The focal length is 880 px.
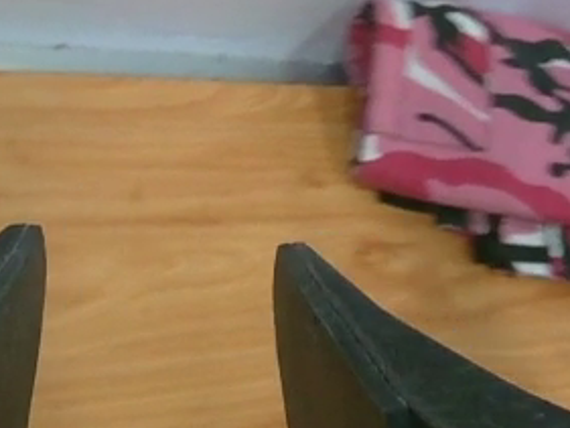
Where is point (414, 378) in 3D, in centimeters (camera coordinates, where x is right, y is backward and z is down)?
(1.2, -9.1, 1.6)

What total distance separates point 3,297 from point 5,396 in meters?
0.01

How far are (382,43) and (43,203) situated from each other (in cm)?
28.5

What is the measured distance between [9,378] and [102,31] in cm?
54.8

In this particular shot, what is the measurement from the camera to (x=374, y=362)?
0.10 m

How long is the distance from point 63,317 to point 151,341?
57mm

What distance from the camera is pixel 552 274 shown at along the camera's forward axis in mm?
740

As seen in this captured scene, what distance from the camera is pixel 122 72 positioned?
0.64 m

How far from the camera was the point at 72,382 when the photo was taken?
50.8 cm

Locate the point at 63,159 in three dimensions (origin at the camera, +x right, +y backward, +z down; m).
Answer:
(-0.149, -0.571, -0.036)

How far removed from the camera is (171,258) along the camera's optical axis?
0.58 metres

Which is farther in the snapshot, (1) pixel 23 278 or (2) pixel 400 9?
(2) pixel 400 9

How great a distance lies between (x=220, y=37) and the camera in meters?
0.69

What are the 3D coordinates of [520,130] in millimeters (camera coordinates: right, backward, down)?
(179, -709, -66)

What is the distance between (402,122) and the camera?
26.74 inches

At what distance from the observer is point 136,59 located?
0.65m

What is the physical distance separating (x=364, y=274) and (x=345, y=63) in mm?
203

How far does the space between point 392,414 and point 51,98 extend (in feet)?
1.79

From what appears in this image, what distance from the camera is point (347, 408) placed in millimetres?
92
